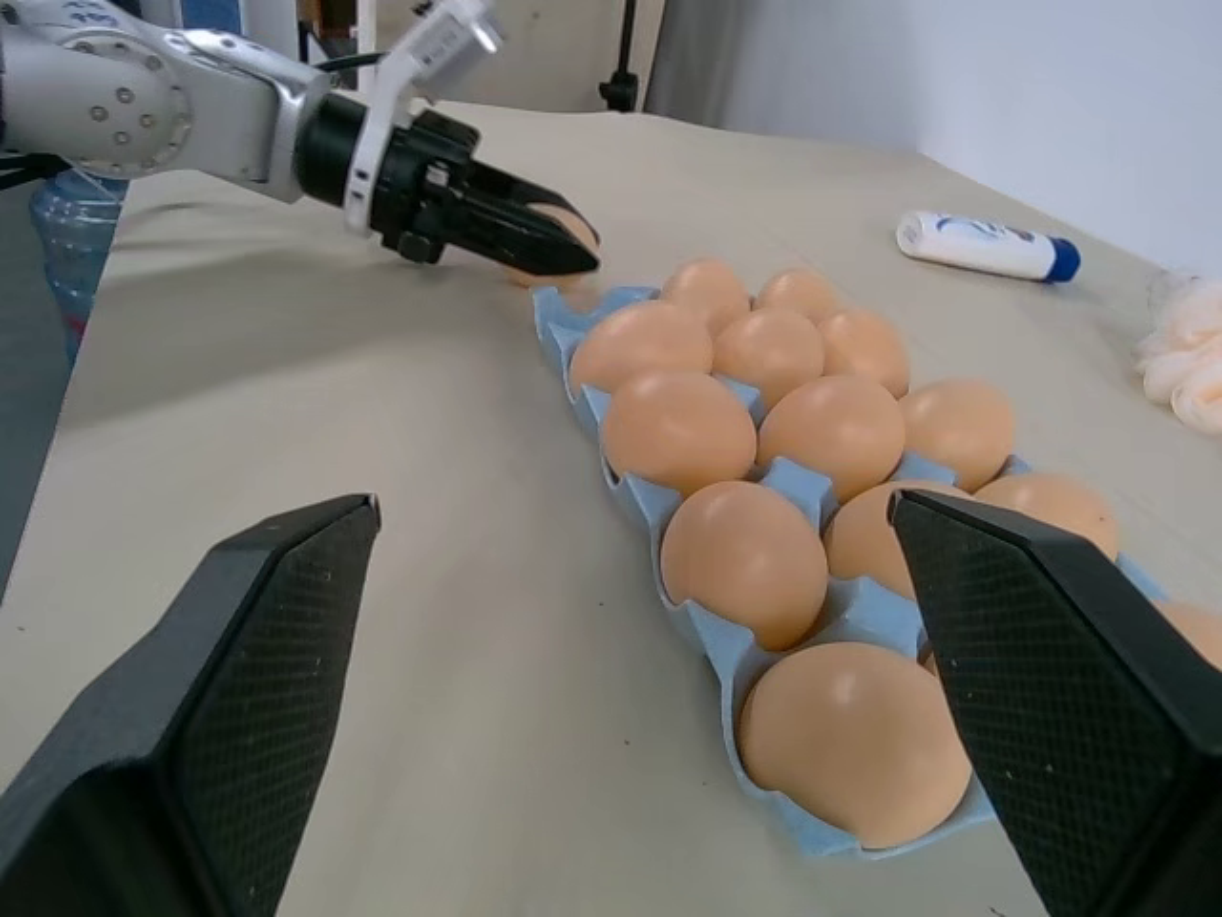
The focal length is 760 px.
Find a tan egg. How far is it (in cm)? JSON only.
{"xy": [846, 726], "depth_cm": 15.4}
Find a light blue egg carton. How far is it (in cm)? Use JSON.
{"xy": [863, 612], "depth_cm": 18.8}
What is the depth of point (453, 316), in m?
0.341
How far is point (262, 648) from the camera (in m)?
0.068
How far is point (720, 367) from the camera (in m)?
0.276
